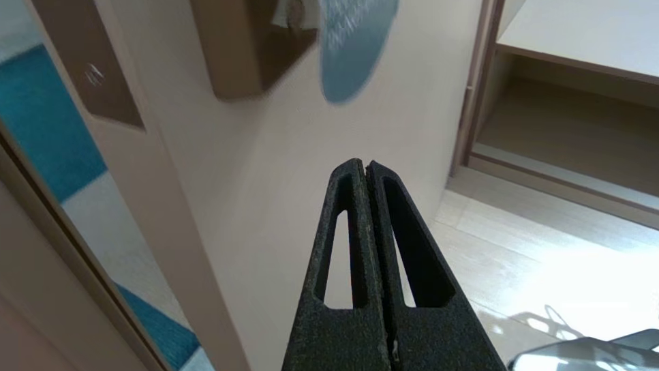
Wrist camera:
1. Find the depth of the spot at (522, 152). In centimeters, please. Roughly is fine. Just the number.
133
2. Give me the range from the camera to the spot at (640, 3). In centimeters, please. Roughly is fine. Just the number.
127
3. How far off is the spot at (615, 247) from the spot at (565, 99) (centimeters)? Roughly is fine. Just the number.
57
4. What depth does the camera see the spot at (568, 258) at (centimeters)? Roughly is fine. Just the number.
114
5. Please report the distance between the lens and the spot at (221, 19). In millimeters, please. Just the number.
159
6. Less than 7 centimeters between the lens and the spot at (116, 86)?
No
